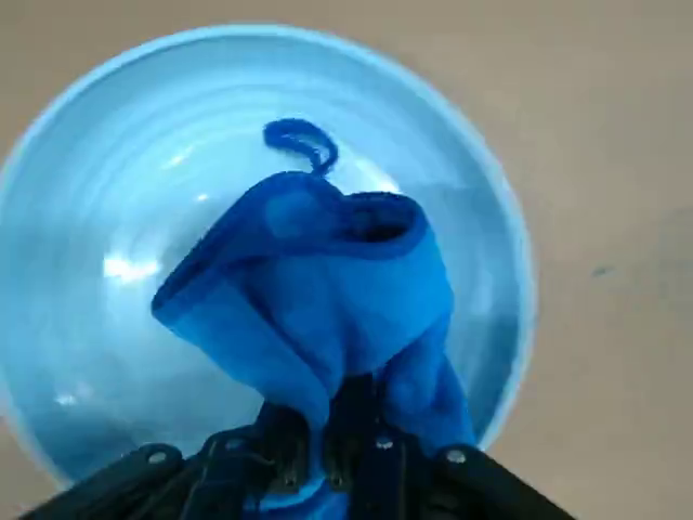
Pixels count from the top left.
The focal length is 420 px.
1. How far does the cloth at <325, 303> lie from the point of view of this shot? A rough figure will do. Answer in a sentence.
The estimated depth of the cloth at <325, 303> from the camera is 13 cm.
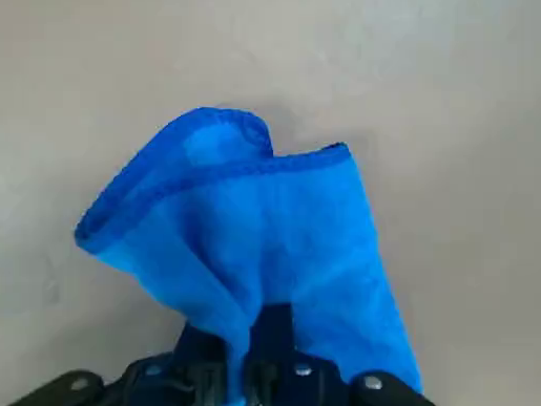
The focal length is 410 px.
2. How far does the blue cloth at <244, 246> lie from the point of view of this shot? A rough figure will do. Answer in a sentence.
The estimated depth of the blue cloth at <244, 246> from the camera is 14 cm.
